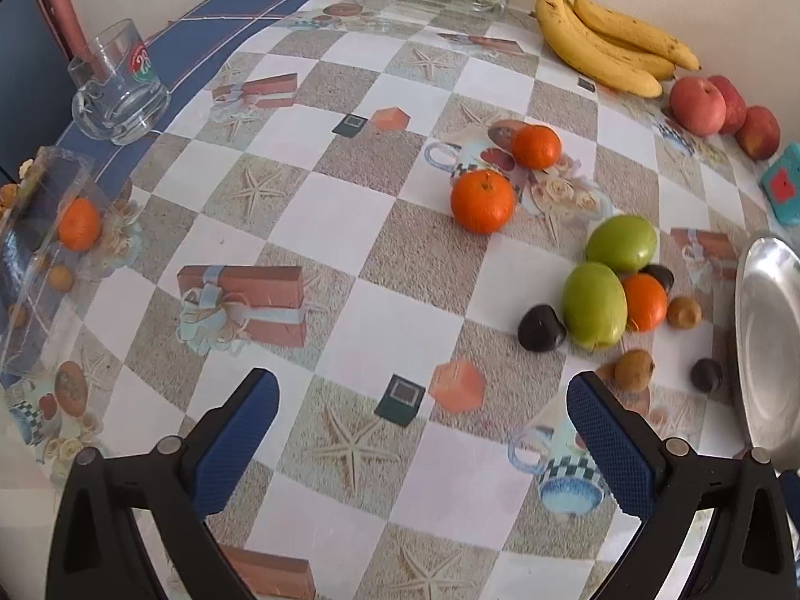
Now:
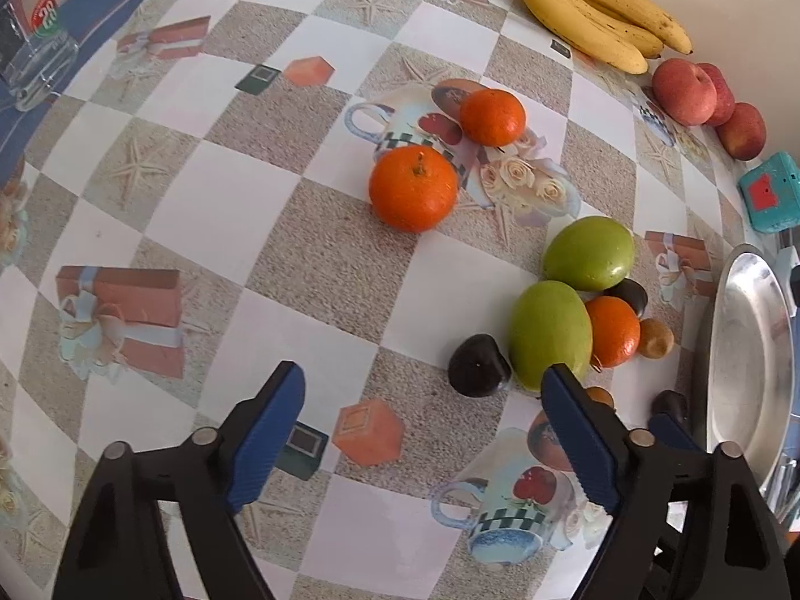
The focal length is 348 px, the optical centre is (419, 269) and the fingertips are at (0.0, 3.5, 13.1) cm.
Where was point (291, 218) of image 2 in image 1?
[392, 227]
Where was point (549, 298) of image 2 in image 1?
[590, 272]
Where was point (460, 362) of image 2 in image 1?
[527, 325]
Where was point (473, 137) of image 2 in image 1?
[523, 163]
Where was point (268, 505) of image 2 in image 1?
[369, 453]
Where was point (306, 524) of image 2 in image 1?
[401, 469]
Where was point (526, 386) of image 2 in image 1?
[579, 343]
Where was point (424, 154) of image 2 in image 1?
[489, 174]
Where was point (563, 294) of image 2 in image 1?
[601, 270]
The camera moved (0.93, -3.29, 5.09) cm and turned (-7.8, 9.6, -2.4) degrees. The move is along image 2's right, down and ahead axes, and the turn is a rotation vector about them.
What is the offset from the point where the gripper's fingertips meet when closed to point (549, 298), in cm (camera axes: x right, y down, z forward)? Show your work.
Match in image 1: (590, 272)
Lens distortion: small
With the camera's turn undone = (590, 272) rotated by (7.8, -9.6, 2.4) degrees = (524, 231)
Disparity in y = 231 - 298 = -67 px
Pixels from centre = 231 - 269 = -38 px
Depth = (focal length * move down - pixels from centre * move ahead) / disparity = (348 * (-3.29) - (-38) * 5.09) / (-67) = (-1144.92 - (-193.42)) / (-67) = -951.5 / (-67) = 14.2 cm
Right of the camera: about 5.5 cm
Down from the camera: about 1.2 cm
From the fingertips = (right, down, depth) - fingertips = (5.5, 1.2, 14.2) - (0.0, 3.5, 13.1) = (5.5, -2.3, 1.1) cm
Would closing now pinch that exact spot? no
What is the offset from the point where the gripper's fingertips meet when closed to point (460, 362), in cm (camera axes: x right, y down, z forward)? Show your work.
Match in image 1: (527, 325)
Lens distortion: small
With the camera's turn undone = (527, 325) rotated by (7.8, -9.6, 2.4) degrees = (463, 279)
Disparity in y = 279 - 362 = -83 px
Pixels from centre = 279 - 269 = 10 px
Depth = (focal length * move down - pixels from centre * move ahead) / disparity = (348 * (-3.29) - 10 * 5.09) / (-83) = (-1144.92 - 50.9) / (-83) = -1195.82 / (-83) = 14.4 cm
Right of the camera: about 1.7 cm
Down from the camera: about 4.0 cm
From the fingertips = (right, down, depth) - fingertips = (1.7, 4.0, 14.4) - (0.0, 3.5, 13.1) = (1.7, 0.5, 1.3) cm
Would closing now pinch that exact spot? maybe
